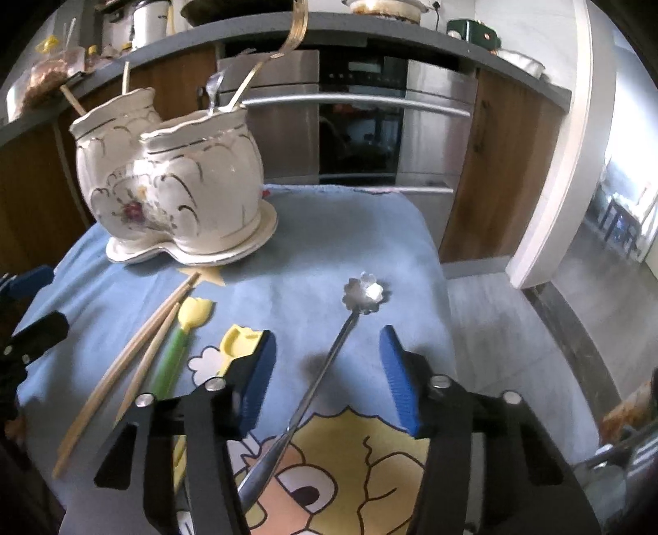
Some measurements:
[INFO] the green-handled yellow spoon near (181,342) z-depth: 14.1 cm
[INFO] Euclidean distance the slim metal spoon near (329,362) to the surface at (279,180): 49.5 cm
[INFO] depth at the surface at (522,224): 76.5 cm
